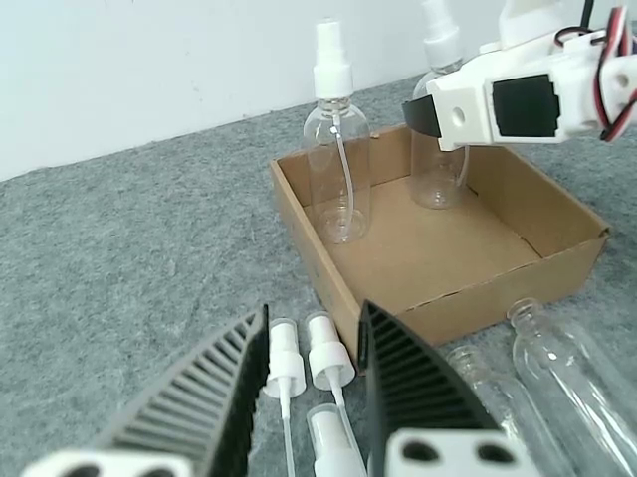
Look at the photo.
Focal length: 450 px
[INFO] dist pixel (607, 397) to pixel (386, 224) (centimetres): 15.6
[INFO] camera-to-pixel (363, 417) distance (centimetres): 21.4
[INFO] estimated depth of pixel (23, 37) (centimetres): 34.4
[INFO] direct distance pixel (23, 37)–pixel (465, 238) (centimetres): 36.2
[INFO] farther one between pixel (386, 224) and pixel (252, 33): pixel (252, 33)
